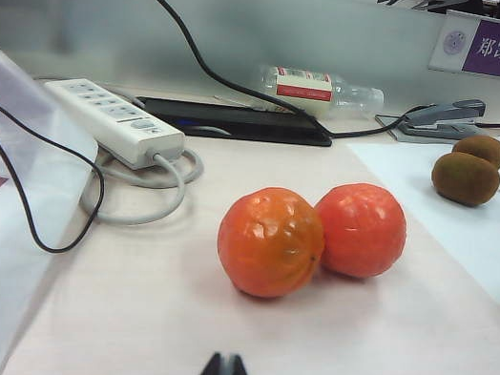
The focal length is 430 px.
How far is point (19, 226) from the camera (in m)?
0.303
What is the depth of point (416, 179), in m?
0.534
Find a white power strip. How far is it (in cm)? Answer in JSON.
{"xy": [123, 129], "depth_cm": 42.3}
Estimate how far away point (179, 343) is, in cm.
27.4
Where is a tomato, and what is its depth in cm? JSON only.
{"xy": [270, 234], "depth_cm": 28.3}
